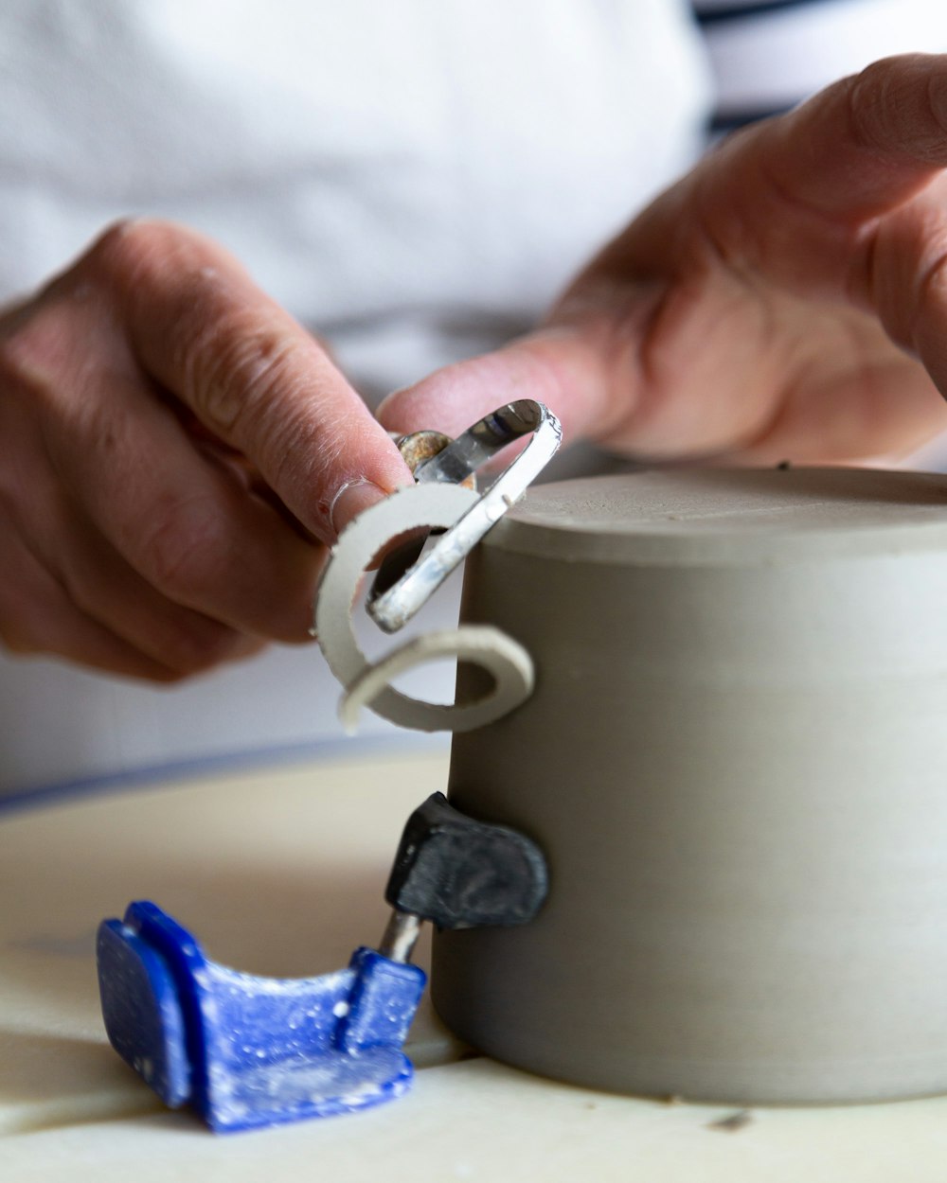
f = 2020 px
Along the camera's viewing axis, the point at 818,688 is 31.0 cm out.
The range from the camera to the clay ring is 30.3 cm.
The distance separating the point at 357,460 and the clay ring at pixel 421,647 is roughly 5.5 cm.
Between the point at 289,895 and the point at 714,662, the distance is 12.4 cm.
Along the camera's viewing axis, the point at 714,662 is 31.1 cm out.
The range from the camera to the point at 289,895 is 39.8 cm.
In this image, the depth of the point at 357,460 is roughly 34.6 cm.
